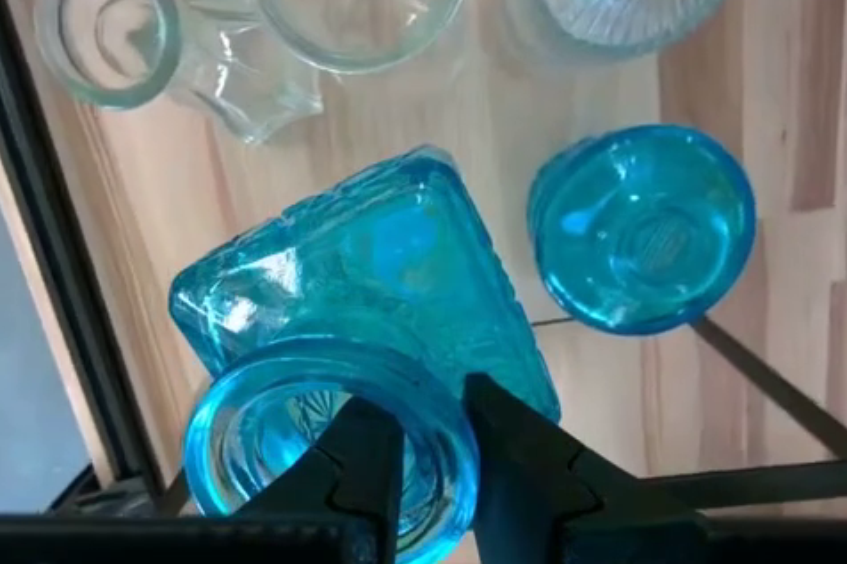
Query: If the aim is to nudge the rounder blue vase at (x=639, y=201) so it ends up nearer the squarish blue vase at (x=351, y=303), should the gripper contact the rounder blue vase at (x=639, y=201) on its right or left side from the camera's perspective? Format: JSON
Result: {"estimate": "right"}
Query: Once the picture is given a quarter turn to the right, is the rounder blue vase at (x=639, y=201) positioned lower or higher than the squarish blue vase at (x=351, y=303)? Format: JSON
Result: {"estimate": "lower"}
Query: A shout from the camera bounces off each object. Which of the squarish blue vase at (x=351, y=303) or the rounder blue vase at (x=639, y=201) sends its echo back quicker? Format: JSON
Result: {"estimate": "the squarish blue vase"}
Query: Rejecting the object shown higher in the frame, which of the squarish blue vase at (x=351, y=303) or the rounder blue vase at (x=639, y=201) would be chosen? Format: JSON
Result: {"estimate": "the squarish blue vase"}
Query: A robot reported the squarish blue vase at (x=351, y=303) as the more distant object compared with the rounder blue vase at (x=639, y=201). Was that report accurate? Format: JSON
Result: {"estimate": "no"}
